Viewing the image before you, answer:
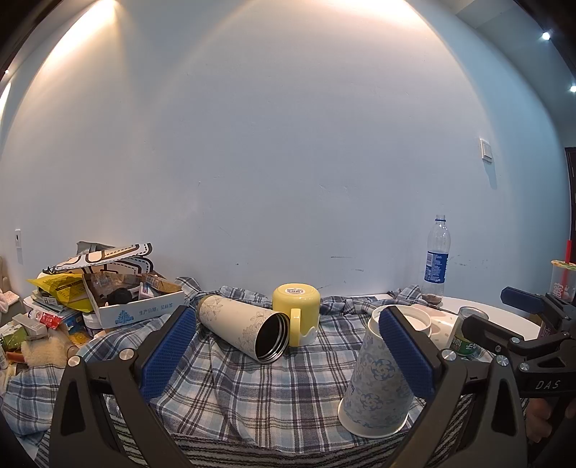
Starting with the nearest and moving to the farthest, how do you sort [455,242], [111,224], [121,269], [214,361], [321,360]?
[214,361] < [321,360] < [121,269] < [111,224] < [455,242]

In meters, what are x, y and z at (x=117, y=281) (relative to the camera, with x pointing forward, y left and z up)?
(0.377, 0.376, -0.085)

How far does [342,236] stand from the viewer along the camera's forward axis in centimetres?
56.1

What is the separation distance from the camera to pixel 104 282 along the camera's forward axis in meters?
0.310

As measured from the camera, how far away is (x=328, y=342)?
1.169 ft

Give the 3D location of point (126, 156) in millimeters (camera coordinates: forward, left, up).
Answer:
(464, 454, 243)

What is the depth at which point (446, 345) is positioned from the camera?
231 mm

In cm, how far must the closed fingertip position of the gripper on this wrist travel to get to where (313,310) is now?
23.9

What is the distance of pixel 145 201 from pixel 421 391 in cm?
63.0

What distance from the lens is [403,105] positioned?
0.526m

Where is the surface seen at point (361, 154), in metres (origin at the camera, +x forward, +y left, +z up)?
(0.536, -0.198, 0.236)

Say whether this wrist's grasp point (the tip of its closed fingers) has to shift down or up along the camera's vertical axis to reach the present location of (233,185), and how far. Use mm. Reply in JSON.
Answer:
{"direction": "up", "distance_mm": 173}

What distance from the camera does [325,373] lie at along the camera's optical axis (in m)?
0.272

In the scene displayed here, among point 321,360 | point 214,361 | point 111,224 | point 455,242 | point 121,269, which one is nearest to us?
point 214,361

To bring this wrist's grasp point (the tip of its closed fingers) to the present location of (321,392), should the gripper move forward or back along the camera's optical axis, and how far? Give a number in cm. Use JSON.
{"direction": "forward", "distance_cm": 10.1}

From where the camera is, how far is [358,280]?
22.94 inches

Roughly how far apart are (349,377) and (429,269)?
375 mm

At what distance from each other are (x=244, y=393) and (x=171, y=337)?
0.693ft

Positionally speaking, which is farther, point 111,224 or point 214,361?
point 111,224

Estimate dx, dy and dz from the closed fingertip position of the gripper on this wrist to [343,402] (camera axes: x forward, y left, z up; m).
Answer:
(0.049, -0.058, -0.130)

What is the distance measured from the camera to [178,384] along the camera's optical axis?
0.708 ft

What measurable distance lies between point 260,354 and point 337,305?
225mm

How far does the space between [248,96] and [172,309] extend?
1.764ft

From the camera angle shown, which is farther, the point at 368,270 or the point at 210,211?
the point at 368,270

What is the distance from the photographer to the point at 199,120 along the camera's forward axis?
18.89 inches

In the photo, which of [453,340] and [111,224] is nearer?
[453,340]

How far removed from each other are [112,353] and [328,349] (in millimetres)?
344
